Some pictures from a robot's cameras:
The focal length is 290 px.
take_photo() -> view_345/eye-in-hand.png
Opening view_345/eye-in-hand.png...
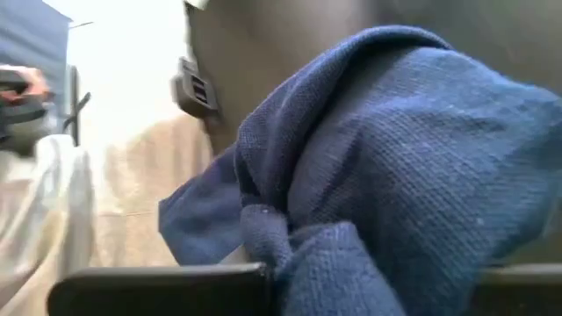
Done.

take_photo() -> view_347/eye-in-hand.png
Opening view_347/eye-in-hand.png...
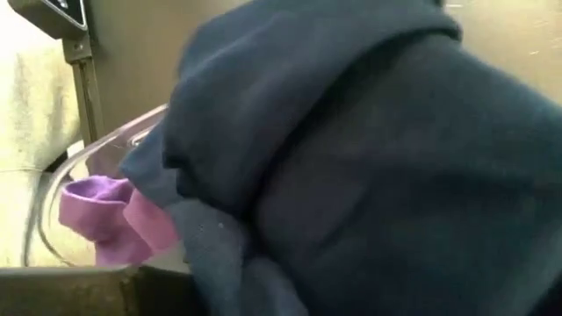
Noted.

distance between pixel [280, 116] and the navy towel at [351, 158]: 20 millimeters
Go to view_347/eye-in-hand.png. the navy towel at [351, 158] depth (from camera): 67 millimeters
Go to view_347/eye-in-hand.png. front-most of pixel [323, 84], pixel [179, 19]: pixel [323, 84]
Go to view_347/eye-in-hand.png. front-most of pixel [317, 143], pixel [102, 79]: pixel [317, 143]
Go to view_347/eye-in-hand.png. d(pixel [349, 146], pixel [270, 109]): 21 millimeters
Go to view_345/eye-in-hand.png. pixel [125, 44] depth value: 2047 millimeters
